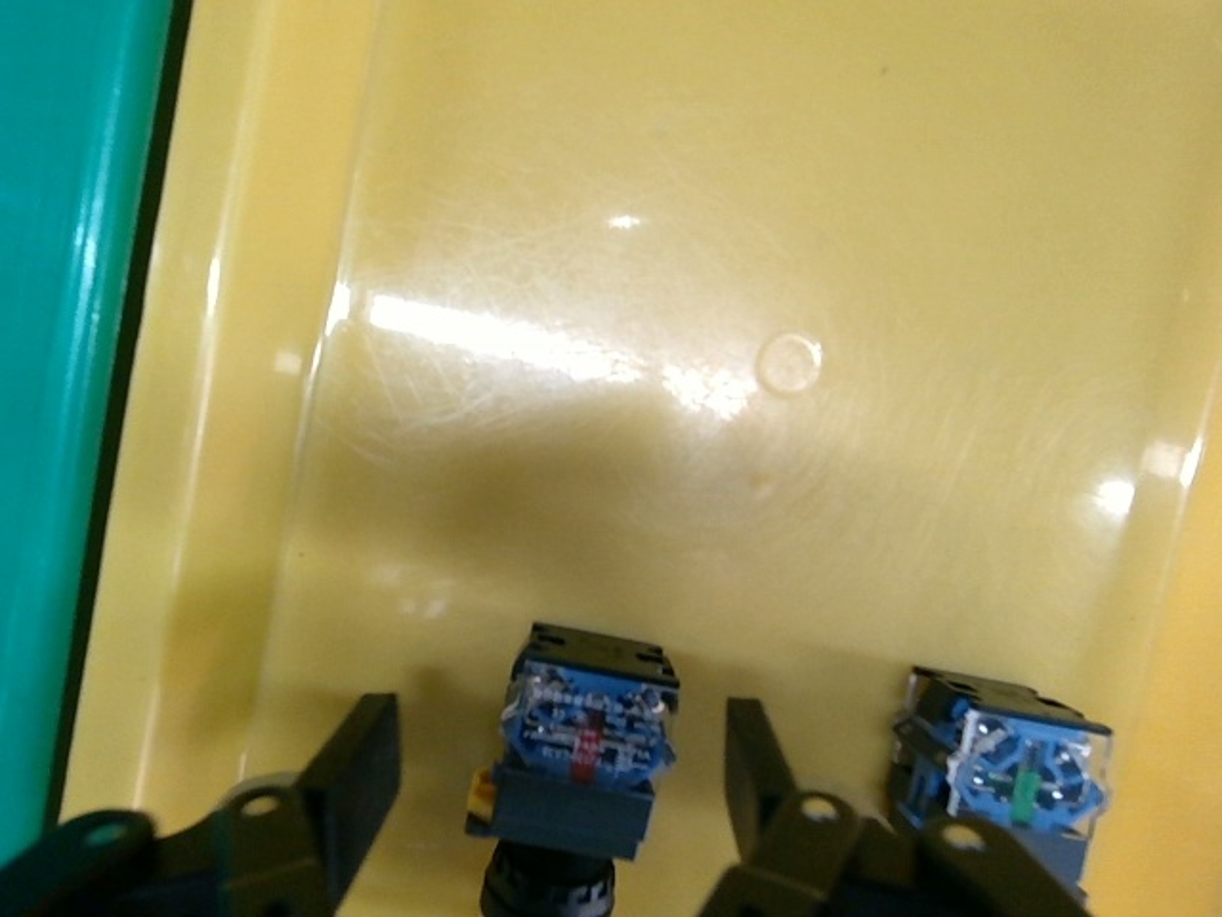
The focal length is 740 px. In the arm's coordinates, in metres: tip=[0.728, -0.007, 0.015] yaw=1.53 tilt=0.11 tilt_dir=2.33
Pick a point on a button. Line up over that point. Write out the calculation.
Button: pixel (579, 736)
Where the gripper would land: (567, 730)
Gap right in the picture ≈ 0.003 m
Gap up in the picture ≈ 0.003 m
Picture right, in the arm's axes = (cos(yaw), sin(yaw)) = (cos(1.53), sin(1.53)) = (0.041, 0.999)
Picture up, in the arm's axes = (-sin(yaw), cos(yaw)) = (-0.999, 0.041)
Move = gap right × picture right + gap up × picture up = 0.003 × (0.041, 0.999) + 0.003 × (-0.999, 0.041) = (-0.003, 0.003) m
Target = tip + move = (0.728, -0.007) + (-0.003, 0.003) = (0.725, -0.004) m
Length of the move = √((-0.003)² + 0.003²) = 0.004 m
Lined up before moving (within 0.02 m)? 0.004 < 0.02, so yes
